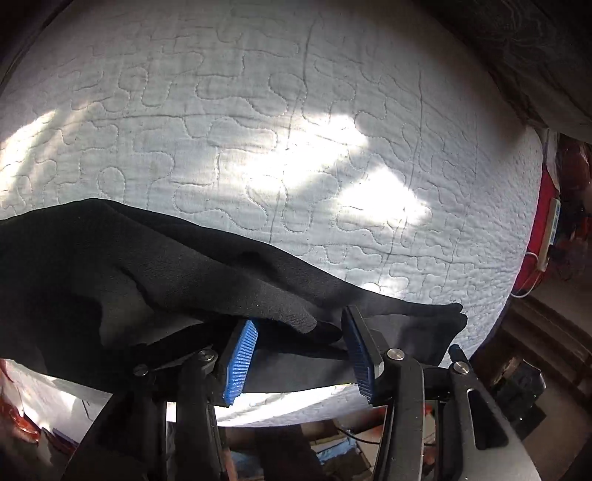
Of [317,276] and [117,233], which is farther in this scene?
[317,276]

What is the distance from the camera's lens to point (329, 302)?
16.0 centimetres

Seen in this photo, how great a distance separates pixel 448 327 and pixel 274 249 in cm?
24.8

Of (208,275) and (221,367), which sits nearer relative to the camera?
(221,367)

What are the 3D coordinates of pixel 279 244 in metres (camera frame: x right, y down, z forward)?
(-0.011, -0.005, 0.138)

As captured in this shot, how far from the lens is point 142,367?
6.0cm

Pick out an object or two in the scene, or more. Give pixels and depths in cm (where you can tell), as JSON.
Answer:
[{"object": "white quilted bed", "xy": [259, 130]}, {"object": "white power strip", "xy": [551, 229]}, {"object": "black pants", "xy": [155, 281], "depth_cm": 11.2}]

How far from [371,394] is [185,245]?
11.7 centimetres

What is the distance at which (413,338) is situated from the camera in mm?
218

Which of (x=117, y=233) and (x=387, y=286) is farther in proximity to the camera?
(x=387, y=286)

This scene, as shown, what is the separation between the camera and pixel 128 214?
0.102m

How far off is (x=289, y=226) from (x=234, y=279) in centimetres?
4.5

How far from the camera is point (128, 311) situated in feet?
0.372

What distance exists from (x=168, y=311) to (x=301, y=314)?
3.31 inches

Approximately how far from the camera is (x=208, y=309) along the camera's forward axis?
121mm

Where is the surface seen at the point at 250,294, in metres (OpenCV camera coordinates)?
(-0.026, 0.023, 0.123)

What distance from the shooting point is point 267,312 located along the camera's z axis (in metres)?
0.125

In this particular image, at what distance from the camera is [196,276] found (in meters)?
0.118
